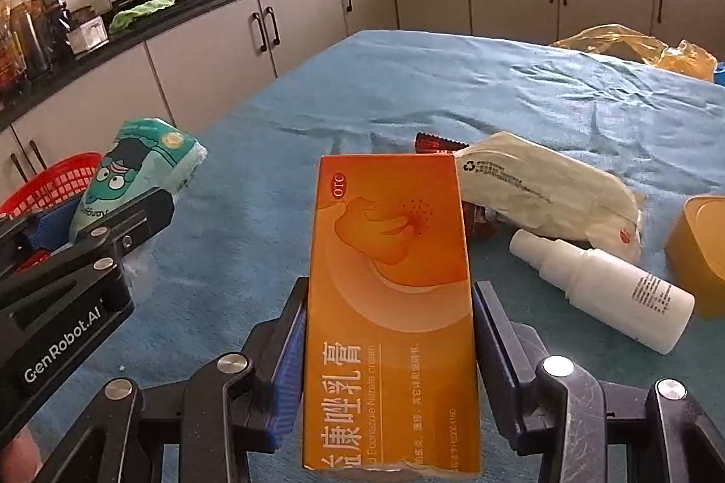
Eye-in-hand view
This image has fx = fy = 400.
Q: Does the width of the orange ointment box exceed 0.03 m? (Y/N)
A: Y
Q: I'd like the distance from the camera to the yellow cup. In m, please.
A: about 0.147 m
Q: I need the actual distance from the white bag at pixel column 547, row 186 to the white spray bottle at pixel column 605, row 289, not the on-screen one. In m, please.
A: about 0.067 m
